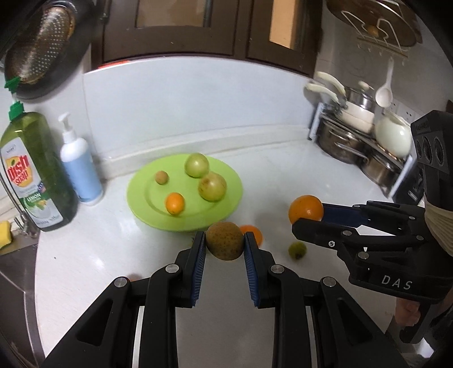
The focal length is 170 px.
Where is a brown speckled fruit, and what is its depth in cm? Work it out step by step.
Position in the image: (224, 237)
Opposite edges: (224, 221), (224, 260)
Size in the image = 260 - 221 = 39 px
Physical size ~ 2.6 cm
Distance = focal length * physical size / size in the image = 170 * 2.6 / 39 = 11.3 cm
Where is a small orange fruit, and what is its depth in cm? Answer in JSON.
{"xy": [309, 207], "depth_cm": 13.2}
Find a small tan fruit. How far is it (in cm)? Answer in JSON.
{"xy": [161, 177], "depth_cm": 32.4}
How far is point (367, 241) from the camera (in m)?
0.078
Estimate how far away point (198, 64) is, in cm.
29.8
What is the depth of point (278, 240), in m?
0.266
